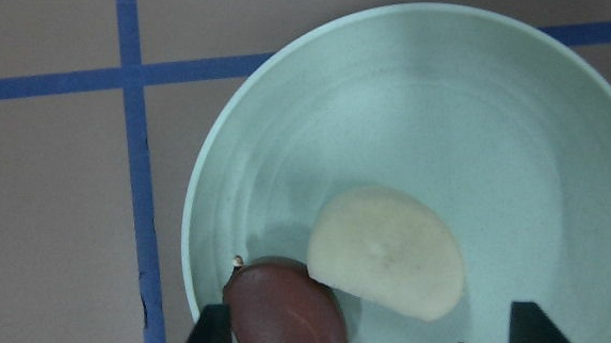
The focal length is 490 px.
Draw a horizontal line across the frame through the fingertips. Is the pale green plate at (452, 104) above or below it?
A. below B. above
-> B
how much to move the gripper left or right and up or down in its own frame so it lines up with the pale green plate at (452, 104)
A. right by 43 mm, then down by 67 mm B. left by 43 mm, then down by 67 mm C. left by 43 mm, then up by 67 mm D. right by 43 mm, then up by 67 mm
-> D
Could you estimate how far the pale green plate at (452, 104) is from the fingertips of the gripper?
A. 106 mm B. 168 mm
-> A
